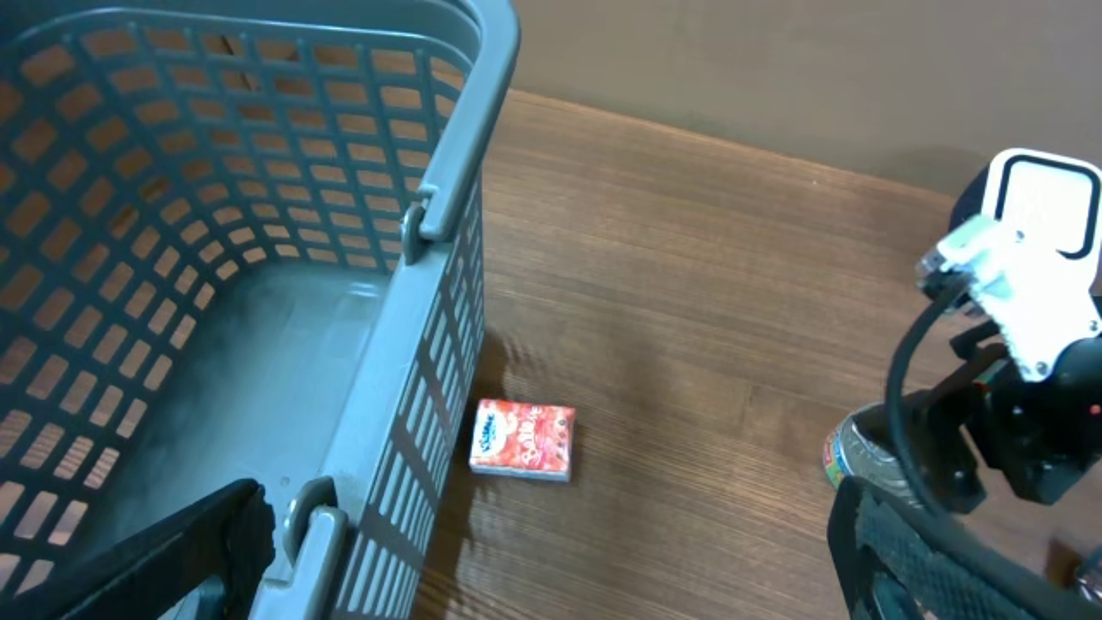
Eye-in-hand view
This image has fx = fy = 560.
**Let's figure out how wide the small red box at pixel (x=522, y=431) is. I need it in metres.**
0.071

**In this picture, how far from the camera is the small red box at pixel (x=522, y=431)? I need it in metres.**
0.410

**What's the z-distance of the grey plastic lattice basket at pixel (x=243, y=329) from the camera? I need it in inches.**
18.0

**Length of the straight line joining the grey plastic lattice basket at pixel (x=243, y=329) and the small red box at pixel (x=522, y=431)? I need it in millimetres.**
247

